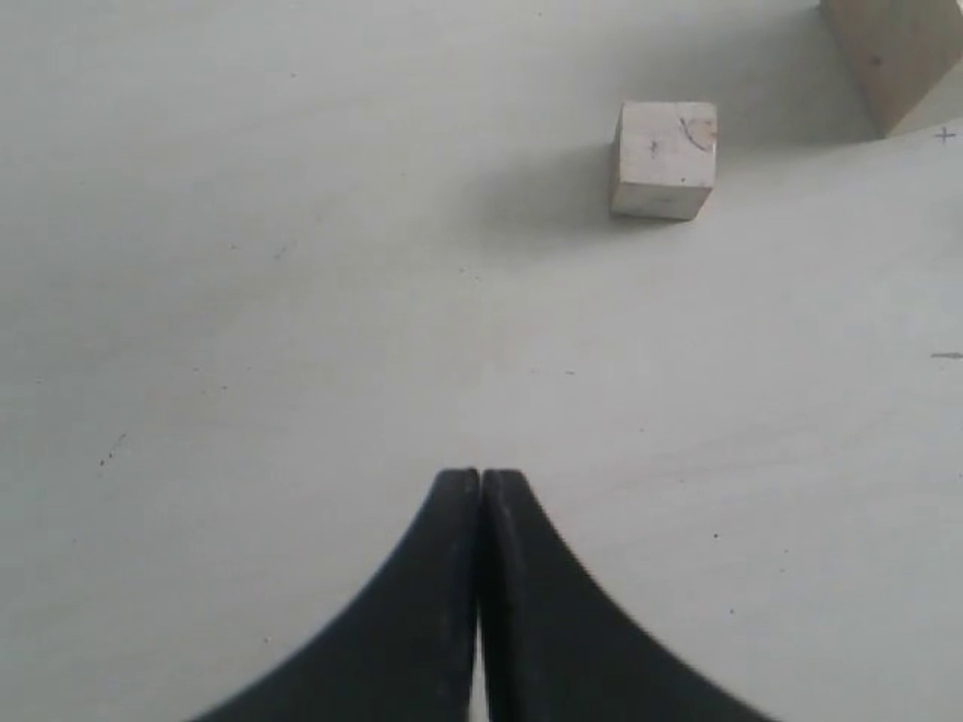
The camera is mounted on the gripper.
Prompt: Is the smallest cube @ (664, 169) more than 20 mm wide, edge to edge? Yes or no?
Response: Yes

